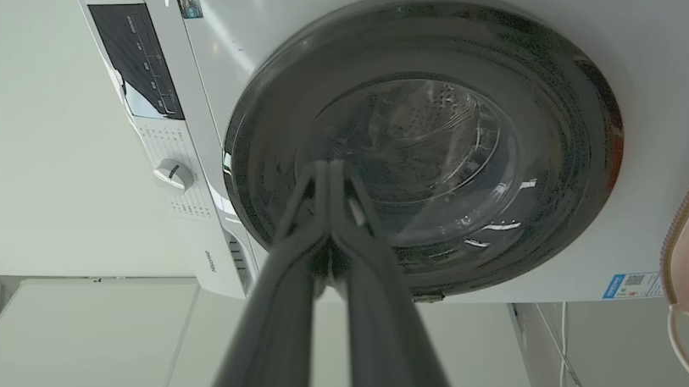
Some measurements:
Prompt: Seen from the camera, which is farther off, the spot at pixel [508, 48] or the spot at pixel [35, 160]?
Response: spot at pixel [35, 160]

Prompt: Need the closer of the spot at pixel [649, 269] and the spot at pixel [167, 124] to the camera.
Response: spot at pixel [167, 124]

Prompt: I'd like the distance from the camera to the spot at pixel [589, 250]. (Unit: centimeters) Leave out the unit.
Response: 66.7

